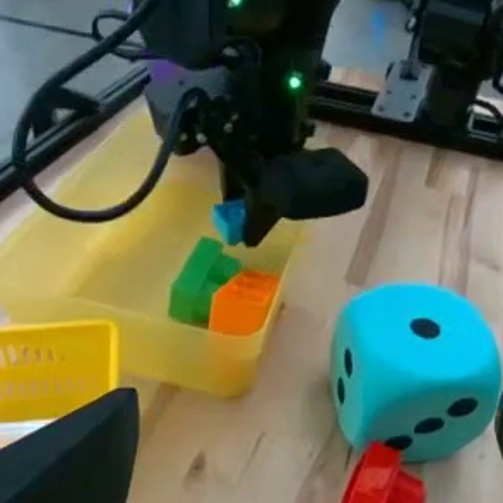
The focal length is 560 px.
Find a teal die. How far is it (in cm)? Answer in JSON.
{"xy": [418, 372], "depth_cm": 28.7}
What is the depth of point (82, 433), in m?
0.083
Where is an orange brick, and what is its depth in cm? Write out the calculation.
Location: (238, 307)
Edge pixels: (215, 296), (268, 309)
Apparent size = √((268 - 215)² + (309 - 296)²) = 55 px
Actual size ≈ 3.4 cm
Distance from the camera = focal length · actual size / apparent size = 560 · 3.4 / 55 = 34.6 cm
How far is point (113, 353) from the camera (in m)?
0.310
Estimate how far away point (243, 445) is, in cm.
34.2
